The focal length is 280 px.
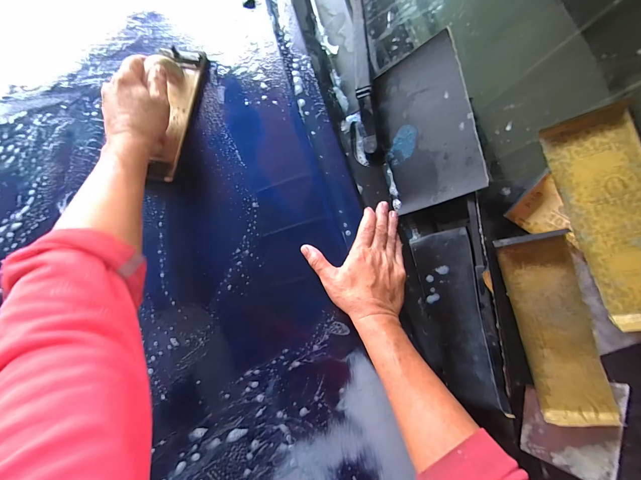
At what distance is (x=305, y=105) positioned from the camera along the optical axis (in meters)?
0.465

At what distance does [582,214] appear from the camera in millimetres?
354

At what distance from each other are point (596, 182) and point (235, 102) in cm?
52.6

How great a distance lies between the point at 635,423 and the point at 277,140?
1.973ft

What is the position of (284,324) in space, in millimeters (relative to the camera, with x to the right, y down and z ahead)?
(-54, 126, 422)

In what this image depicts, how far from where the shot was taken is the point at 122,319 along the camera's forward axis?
0.805 feet

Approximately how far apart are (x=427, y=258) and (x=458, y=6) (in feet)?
1.273

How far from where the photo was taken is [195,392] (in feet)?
1.364

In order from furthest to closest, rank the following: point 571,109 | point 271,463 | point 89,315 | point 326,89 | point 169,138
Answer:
point 326,89 > point 169,138 > point 271,463 > point 571,109 > point 89,315

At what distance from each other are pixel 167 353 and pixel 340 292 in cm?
28.0

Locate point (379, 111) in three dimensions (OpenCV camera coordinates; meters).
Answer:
(0.100, -0.217, 0.477)

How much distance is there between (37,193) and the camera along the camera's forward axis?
483 mm

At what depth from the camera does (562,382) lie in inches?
14.41

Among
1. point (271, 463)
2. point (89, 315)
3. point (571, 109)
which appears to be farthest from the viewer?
point (271, 463)

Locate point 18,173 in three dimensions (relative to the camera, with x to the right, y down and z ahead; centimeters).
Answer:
(-52.2, -11.5, 48.9)

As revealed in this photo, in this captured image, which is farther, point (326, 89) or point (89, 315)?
point (326, 89)

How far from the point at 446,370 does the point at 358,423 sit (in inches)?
5.92

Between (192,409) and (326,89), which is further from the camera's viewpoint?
(326,89)

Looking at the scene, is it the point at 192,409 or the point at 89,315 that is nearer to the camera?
the point at 89,315

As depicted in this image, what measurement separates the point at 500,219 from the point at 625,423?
28.3 cm

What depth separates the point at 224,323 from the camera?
42.3 cm

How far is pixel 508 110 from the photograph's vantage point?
1.299 ft

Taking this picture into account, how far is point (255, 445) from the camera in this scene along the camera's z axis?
404 mm
